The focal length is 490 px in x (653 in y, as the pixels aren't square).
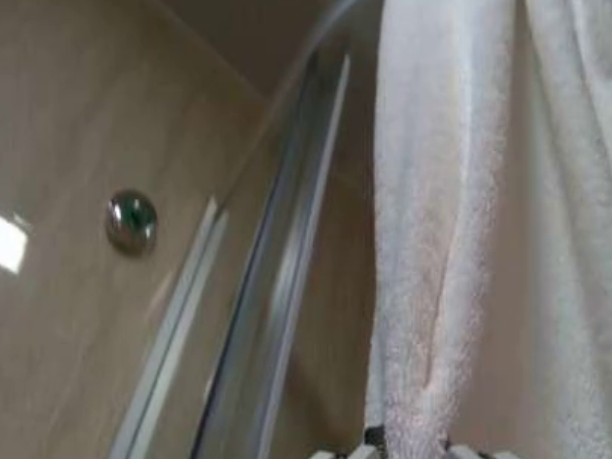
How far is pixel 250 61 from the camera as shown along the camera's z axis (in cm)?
128.5

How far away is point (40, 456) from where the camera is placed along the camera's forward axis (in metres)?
0.73

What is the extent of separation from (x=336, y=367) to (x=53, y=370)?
1.788ft

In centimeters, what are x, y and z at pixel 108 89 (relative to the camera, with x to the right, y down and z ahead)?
(-38.9, -20.6, 108.3)

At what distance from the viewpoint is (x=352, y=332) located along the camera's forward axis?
3.853 feet

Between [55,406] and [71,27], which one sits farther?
[71,27]

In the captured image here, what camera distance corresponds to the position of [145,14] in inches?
48.52

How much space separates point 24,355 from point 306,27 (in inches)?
30.36

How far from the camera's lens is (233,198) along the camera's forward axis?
1030 mm

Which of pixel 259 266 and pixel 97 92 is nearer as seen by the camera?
pixel 259 266

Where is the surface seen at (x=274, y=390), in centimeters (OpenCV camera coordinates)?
(-2.7, 10.6, 43.5)

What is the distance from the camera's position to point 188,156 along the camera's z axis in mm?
1119

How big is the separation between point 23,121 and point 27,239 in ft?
0.60

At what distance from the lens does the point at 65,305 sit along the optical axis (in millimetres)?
845

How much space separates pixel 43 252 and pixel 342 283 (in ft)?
2.06

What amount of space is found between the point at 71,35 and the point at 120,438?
639 mm

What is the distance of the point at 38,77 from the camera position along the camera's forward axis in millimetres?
1008

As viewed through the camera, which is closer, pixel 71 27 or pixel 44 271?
pixel 44 271

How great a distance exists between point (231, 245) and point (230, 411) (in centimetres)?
58.7

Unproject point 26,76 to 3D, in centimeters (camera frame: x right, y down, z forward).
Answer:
(-49.5, -20.3, 99.6)

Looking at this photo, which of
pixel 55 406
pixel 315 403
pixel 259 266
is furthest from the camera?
pixel 315 403

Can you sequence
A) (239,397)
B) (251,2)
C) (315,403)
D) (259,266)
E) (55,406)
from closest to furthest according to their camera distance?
(239,397)
(259,266)
(55,406)
(315,403)
(251,2)

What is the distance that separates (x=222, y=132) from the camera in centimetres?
120.5
